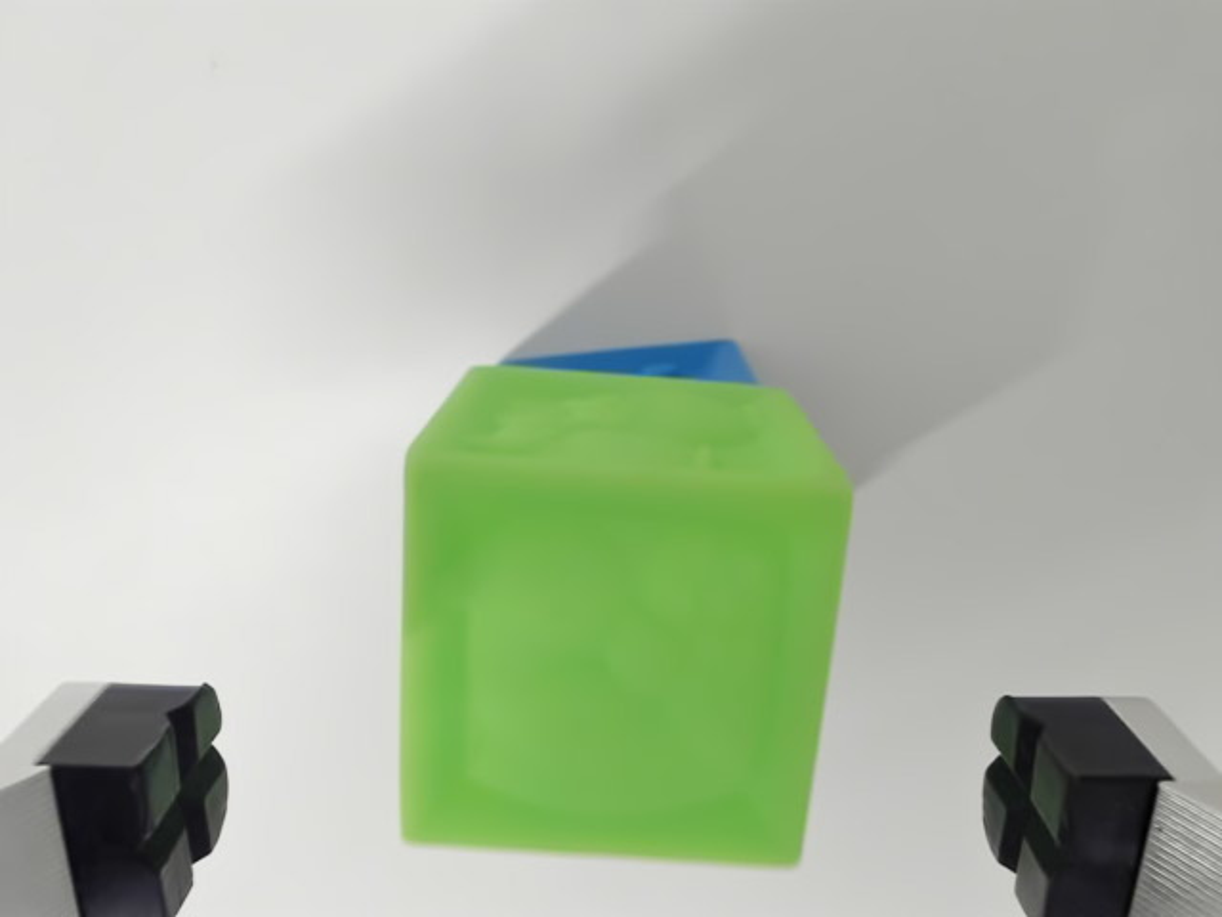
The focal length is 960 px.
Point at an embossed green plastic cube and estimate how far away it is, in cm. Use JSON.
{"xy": [625, 539], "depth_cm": 11.8}
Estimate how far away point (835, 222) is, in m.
0.20
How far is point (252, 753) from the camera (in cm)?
24.2
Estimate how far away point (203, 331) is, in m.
0.21
